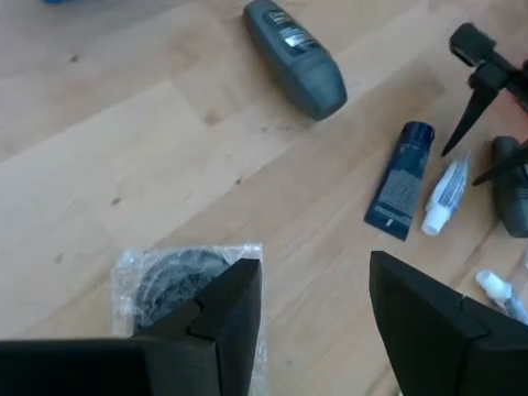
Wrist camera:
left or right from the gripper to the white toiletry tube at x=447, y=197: right
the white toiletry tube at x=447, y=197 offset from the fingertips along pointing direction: 210 millimeters
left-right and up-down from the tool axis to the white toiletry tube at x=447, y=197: right: 141 millimeters, down: 51 millimeters
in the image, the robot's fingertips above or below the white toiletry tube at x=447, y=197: below
